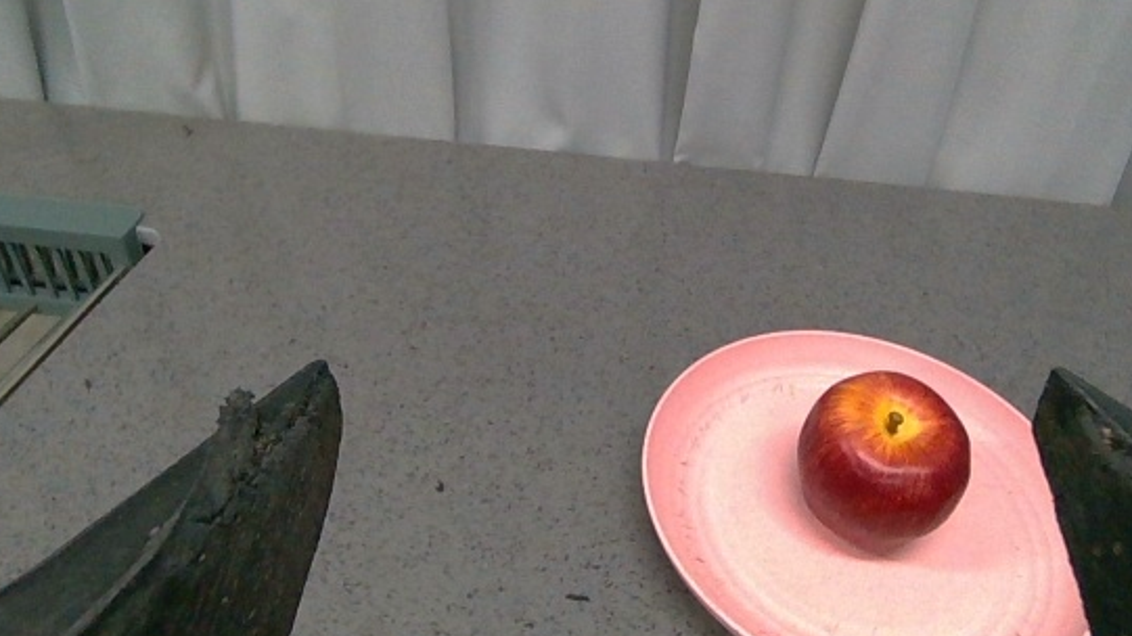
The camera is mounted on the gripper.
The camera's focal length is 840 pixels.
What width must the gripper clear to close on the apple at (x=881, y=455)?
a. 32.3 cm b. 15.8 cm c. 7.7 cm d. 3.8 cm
c.
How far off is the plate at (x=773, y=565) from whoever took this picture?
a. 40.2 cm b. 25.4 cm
a.
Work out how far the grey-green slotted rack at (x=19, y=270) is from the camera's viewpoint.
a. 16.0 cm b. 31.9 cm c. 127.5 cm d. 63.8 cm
d.
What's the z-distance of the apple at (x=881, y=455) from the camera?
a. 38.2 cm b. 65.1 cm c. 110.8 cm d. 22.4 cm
a.
